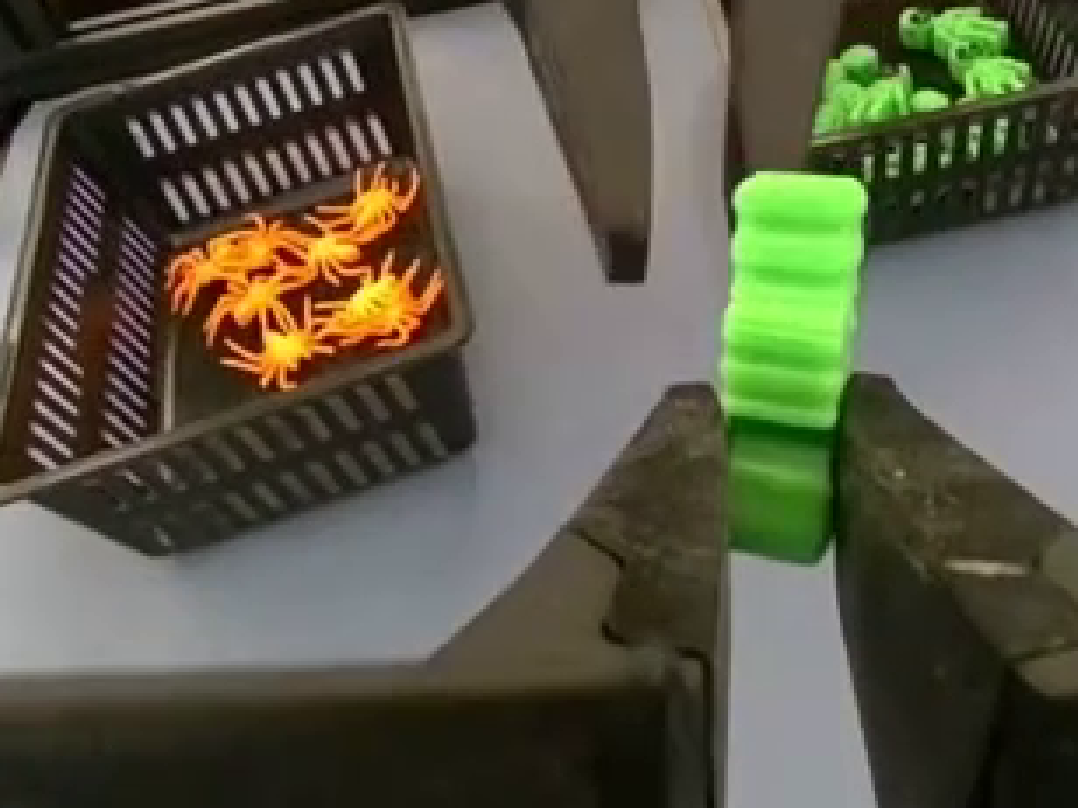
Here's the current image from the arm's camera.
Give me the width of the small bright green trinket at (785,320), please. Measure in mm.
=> 11 mm
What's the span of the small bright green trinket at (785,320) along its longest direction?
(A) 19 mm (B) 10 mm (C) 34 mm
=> C
